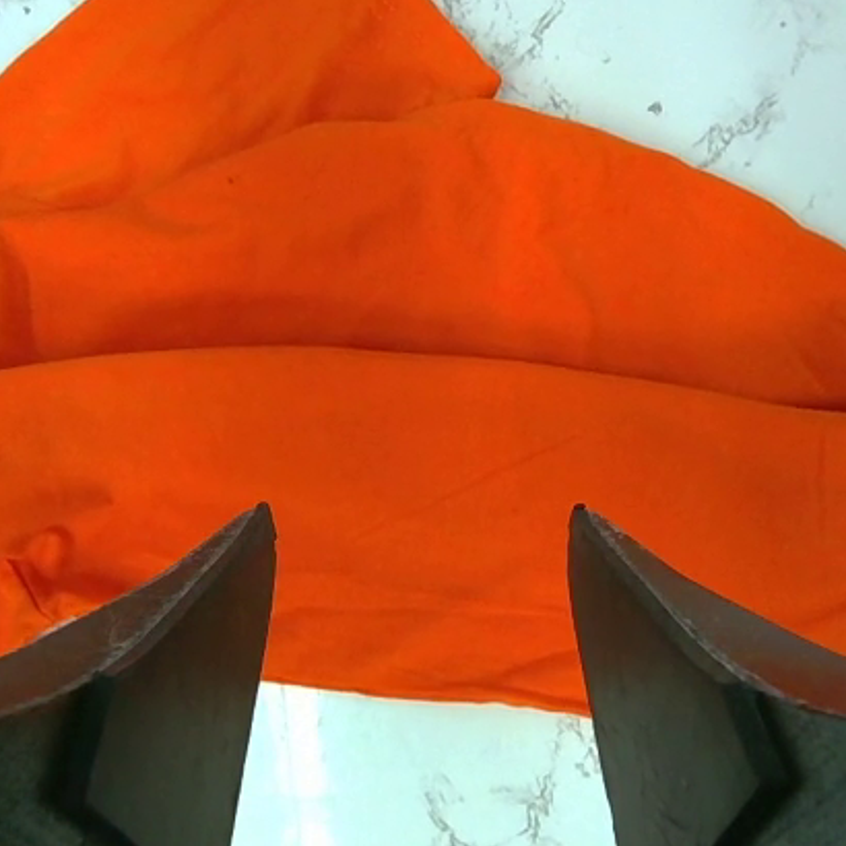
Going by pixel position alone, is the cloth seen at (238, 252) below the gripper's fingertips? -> No.
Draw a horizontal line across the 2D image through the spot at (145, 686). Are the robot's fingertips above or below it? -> Above.
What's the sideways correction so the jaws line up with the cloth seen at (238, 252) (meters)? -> Left by 0.070 meters.
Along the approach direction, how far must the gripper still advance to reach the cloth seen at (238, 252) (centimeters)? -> 17.0 centimeters.
